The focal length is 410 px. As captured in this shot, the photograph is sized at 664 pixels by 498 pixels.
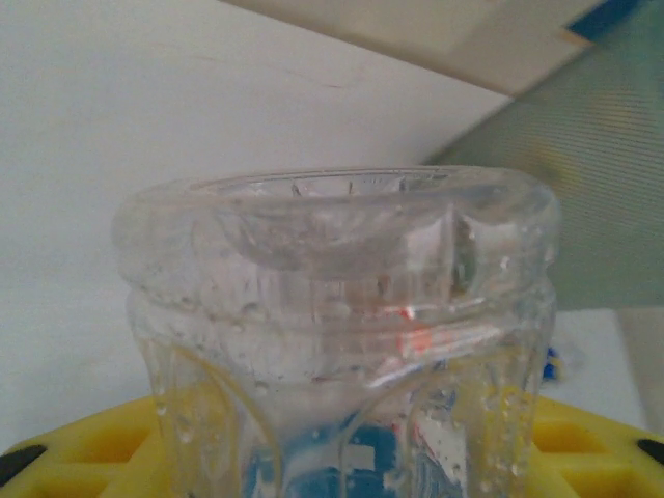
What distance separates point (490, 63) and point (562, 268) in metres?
0.363

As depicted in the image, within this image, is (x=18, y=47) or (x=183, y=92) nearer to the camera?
(x=18, y=47)

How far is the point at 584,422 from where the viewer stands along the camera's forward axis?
6.9 cm

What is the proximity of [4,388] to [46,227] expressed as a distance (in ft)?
0.335

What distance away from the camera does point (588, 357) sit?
0.587 m

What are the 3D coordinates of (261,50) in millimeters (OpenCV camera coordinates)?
(-71, -198, 407)

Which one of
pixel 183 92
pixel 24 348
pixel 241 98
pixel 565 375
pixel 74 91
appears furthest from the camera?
pixel 565 375

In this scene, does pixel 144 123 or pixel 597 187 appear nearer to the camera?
pixel 597 187

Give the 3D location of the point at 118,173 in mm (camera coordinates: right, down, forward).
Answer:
(-161, -56, 305)

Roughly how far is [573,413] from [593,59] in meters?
0.328

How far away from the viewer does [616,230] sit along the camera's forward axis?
288mm

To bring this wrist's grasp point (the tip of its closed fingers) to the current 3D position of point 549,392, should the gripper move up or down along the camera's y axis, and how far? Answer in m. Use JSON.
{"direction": "down", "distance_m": 0.149}

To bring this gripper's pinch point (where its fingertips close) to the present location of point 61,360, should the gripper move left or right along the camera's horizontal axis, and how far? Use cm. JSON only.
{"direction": "left", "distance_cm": 17.4}

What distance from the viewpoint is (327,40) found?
459 mm

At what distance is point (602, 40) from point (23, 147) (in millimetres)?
431

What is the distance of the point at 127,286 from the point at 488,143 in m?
0.328

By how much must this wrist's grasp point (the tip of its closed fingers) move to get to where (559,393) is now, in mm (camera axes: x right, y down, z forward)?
(295, 155, 435)

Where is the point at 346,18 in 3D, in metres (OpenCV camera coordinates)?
(0.015, -0.257, 0.452)

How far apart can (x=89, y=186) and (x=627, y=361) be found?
2.527 feet

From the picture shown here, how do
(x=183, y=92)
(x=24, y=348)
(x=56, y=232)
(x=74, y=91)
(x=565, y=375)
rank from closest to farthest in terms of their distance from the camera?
(x=24, y=348) < (x=56, y=232) < (x=74, y=91) < (x=183, y=92) < (x=565, y=375)

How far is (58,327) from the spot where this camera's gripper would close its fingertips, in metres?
0.246

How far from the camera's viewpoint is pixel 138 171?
1.028 ft

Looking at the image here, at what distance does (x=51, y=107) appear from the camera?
291mm

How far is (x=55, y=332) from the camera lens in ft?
0.853

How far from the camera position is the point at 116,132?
31.2 centimetres

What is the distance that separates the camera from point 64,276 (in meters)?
0.270

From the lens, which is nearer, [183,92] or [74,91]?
[74,91]
